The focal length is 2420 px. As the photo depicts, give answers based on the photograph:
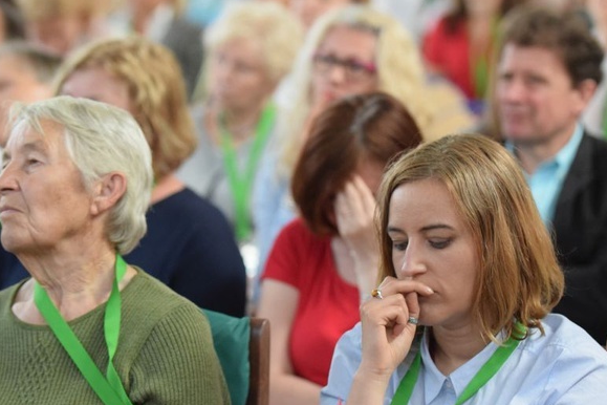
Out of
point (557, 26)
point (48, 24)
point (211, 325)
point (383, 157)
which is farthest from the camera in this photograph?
point (48, 24)

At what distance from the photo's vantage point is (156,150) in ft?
19.0

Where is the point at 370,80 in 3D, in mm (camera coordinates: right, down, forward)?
(208, -378, 7502)

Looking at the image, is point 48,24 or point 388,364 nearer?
point 388,364

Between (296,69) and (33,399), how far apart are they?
3935 millimetres

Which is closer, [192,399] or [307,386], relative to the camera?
[192,399]

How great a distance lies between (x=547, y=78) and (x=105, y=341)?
7.78ft

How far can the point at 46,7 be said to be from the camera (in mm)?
12264

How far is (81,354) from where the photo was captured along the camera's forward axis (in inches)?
166

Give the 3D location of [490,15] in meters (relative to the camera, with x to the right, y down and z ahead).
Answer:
(0.94, -0.94, 12.23)

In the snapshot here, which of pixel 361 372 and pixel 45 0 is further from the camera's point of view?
pixel 45 0

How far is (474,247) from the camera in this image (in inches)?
149

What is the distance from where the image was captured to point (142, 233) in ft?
15.1

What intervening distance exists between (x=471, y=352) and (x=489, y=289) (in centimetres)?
17

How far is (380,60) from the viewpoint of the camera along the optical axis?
24.7 ft

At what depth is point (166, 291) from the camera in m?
4.42

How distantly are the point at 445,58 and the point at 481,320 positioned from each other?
8.62 metres

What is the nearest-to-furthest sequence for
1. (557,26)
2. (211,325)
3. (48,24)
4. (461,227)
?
(461,227) < (211,325) < (557,26) < (48,24)

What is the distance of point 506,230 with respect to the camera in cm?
378

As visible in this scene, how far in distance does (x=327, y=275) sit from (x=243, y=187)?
3243 millimetres

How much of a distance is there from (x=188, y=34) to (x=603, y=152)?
6.88m

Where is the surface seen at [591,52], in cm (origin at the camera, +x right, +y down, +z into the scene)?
(77, -40, 646)

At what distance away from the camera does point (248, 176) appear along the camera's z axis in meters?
8.73
